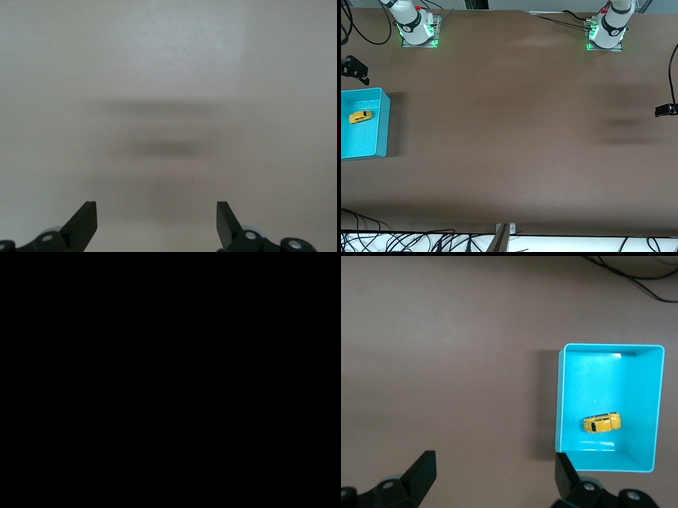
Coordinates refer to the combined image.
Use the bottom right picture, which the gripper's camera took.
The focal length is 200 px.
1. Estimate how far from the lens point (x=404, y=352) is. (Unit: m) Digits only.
0.600
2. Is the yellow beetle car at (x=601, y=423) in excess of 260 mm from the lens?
yes
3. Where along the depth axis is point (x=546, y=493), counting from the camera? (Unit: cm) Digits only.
62.8
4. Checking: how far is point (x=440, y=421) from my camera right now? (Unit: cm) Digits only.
61.5
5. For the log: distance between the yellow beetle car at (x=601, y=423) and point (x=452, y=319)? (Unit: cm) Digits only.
51.8
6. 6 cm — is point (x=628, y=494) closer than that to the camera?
no
